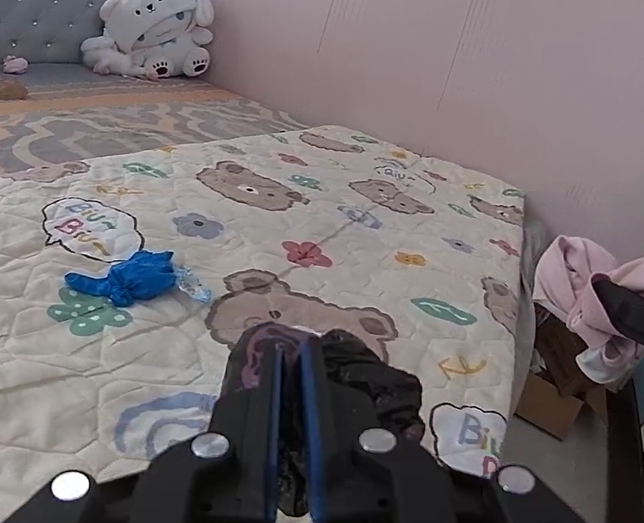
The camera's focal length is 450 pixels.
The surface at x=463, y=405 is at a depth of 49.0 centimeters.
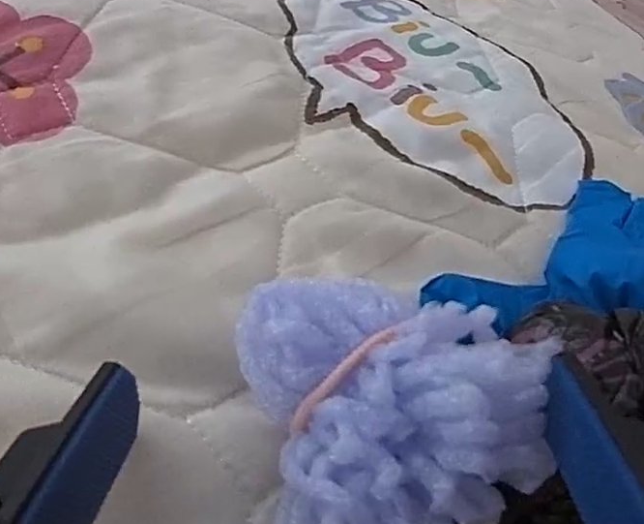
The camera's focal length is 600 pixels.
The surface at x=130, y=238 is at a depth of 16.5 centimeters.
